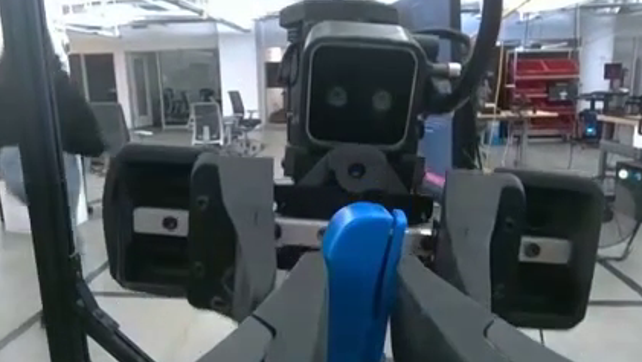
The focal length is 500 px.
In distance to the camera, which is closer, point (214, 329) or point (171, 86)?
point (214, 329)

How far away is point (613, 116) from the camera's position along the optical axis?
5109 mm

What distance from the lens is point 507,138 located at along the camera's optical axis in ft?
18.81

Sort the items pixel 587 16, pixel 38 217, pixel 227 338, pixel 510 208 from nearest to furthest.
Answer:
pixel 227 338, pixel 510 208, pixel 38 217, pixel 587 16

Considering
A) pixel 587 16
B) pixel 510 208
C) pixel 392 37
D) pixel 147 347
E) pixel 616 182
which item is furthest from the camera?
pixel 587 16

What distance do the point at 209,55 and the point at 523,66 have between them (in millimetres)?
3535

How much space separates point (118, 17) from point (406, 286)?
5.92 m

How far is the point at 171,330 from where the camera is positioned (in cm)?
276.3

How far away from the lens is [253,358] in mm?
62

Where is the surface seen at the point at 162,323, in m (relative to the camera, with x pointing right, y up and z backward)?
(-0.933, -0.833, -2.868)

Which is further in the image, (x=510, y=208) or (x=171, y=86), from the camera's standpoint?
(x=171, y=86)

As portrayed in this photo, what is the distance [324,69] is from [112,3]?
5.83 meters

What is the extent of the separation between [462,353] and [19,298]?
369.3 centimetres

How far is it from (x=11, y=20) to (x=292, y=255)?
498mm

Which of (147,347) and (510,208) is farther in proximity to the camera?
(147,347)

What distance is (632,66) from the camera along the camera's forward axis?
17.798ft

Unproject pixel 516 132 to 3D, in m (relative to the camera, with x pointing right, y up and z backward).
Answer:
(2.263, 0.565, -5.796)

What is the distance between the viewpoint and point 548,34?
563.8cm

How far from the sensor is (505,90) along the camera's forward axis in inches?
222.60

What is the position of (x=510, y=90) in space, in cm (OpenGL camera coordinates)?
(212.0, 100.9, -560.9)

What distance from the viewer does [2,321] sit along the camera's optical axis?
282.0 cm

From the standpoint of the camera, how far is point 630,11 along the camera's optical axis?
5481 millimetres

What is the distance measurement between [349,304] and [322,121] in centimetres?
11.1
